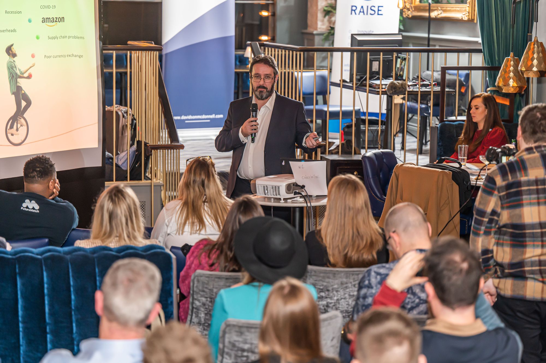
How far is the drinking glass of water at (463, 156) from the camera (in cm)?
922.3
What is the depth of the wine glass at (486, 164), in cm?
894.5
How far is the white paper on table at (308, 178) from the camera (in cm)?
760.7
